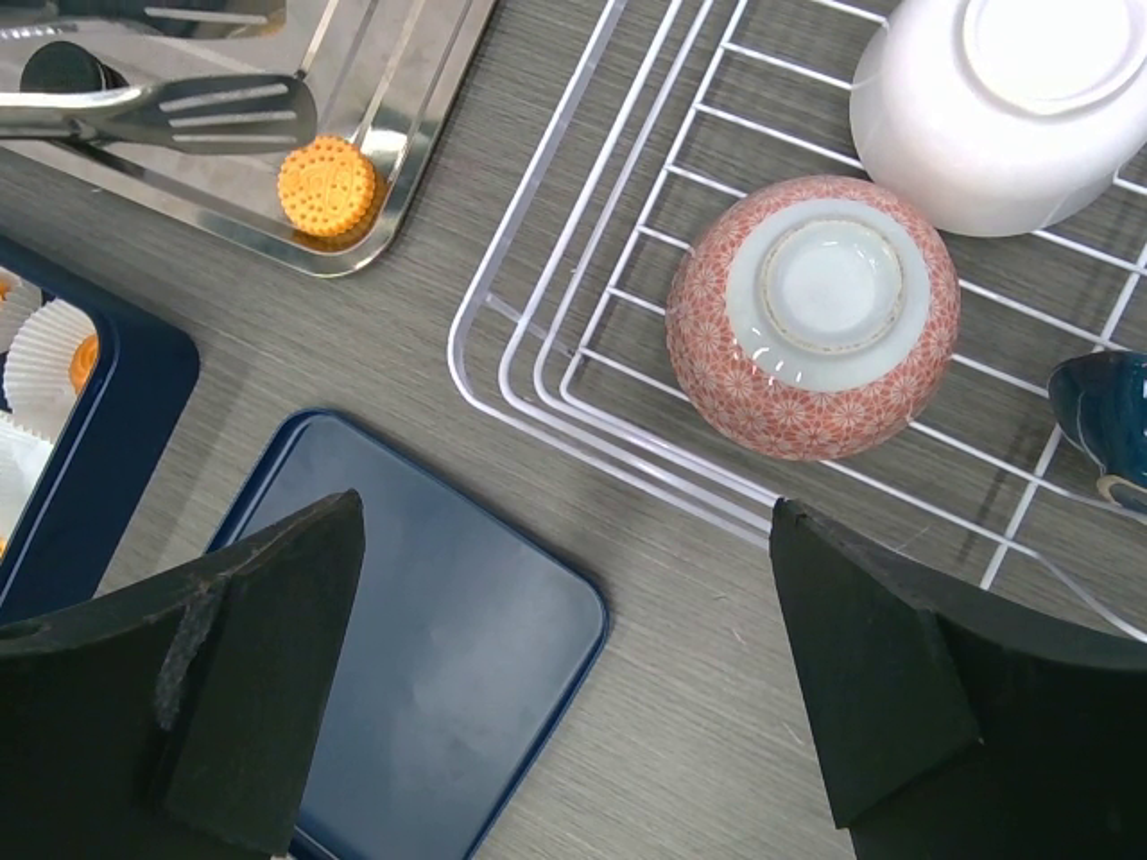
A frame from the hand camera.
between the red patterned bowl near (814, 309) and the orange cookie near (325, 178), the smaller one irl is the orange cookie.
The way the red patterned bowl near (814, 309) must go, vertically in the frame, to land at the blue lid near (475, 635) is down.
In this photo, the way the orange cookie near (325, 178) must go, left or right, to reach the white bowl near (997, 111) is right.
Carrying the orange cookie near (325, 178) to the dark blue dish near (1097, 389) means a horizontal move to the right in the frame.
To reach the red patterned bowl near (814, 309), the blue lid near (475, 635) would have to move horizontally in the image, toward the right.
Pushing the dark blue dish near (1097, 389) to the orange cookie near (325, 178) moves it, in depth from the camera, farther
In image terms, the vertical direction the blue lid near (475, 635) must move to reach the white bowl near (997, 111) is up.
